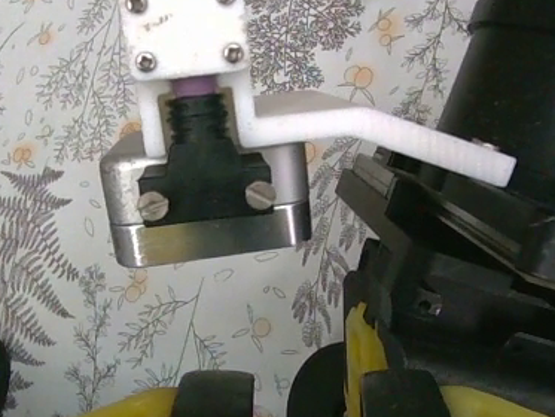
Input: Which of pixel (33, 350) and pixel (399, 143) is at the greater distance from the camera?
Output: Pixel (33, 350)
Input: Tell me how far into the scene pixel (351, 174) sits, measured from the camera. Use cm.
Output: 17.6 cm
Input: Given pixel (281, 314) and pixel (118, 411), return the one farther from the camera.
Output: Pixel (281, 314)
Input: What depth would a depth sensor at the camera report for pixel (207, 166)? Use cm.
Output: 10.0 cm
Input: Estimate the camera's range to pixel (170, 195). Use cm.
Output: 10.2 cm
